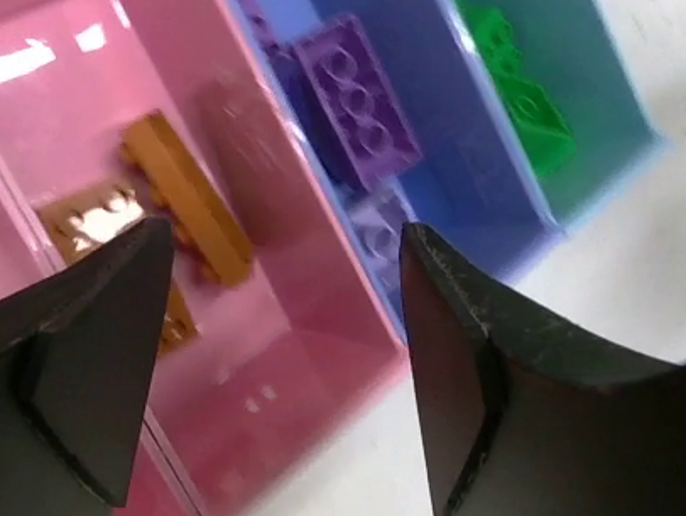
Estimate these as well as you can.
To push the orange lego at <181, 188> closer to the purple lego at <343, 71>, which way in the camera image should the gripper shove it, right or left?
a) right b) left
a) right
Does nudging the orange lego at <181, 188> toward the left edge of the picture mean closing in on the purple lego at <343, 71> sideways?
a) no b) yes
a) no
